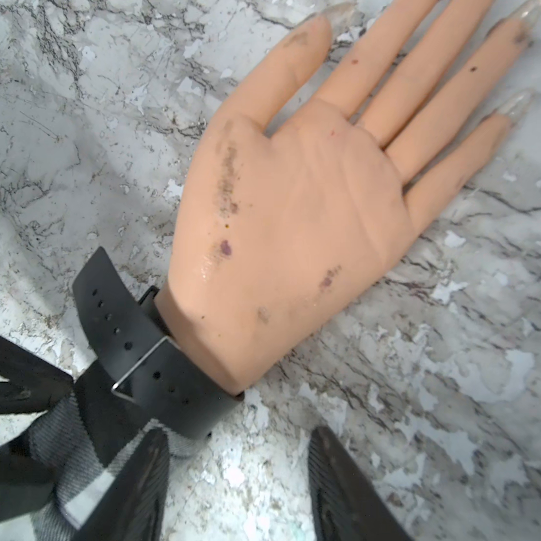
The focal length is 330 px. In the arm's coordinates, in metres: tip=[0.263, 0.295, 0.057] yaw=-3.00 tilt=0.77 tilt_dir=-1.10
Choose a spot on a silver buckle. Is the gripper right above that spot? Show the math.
Silver buckle: at (157, 345)
Going straight down, the gripper lands at: (266, 418)
Gap right in the image: about -0.021 m
Gap up in the image: about 0.028 m
Image right, in the arm's axes = (cos(yaw), sin(yaw)) = (cos(-3.00), sin(-3.00)) = (-0.990, -0.141)
Image up, in the arm's axes = (-sin(yaw), cos(yaw)) = (0.141, -0.990)
Move = gap right * image right + gap up * image up = -0.021 * (-0.990, -0.141) + 0.028 * (0.141, -0.990) = (0.025, -0.025) m
Goal = tip + move = (0.263, 0.295) + (0.025, -0.025) = (0.288, 0.270) m
Distance to move = sqrt(0.025^2 + (-0.025)^2) = 0.035 m
Lined up (within 0.02 m)? 0.035 >= 0.02, so no
